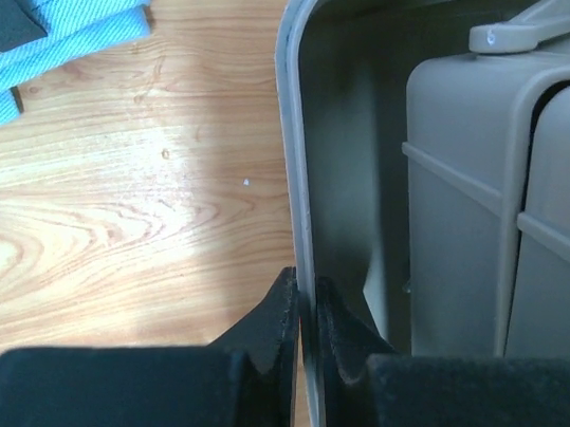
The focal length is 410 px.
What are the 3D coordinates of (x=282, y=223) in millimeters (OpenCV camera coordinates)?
(-1, 6, 230)

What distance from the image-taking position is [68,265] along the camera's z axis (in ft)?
0.727

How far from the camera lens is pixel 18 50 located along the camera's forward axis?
0.156m

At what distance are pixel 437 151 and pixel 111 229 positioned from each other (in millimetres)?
167

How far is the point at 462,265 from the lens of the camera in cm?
12.0

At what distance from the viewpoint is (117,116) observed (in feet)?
0.646

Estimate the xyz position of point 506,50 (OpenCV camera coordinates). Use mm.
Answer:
(55, -40, 99)

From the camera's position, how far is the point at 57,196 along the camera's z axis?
0.679 ft

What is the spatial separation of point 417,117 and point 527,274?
60 millimetres

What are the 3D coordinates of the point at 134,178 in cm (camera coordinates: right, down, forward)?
(-7.4, -1.7, 20.9)

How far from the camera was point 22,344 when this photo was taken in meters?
0.235

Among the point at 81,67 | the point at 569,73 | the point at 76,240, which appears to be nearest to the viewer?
the point at 569,73

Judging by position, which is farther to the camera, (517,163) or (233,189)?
(233,189)

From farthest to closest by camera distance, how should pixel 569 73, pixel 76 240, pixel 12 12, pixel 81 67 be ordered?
pixel 76 240
pixel 81 67
pixel 12 12
pixel 569 73

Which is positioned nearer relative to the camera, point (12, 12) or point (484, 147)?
point (484, 147)

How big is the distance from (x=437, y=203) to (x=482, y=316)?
0.037 m

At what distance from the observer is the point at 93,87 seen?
0.626ft

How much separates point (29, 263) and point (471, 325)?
0.212m

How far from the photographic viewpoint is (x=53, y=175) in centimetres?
20.3

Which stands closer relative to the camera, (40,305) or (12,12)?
(12,12)

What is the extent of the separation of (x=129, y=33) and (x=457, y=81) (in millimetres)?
128

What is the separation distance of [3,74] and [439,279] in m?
0.178

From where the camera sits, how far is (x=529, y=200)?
0.289 feet
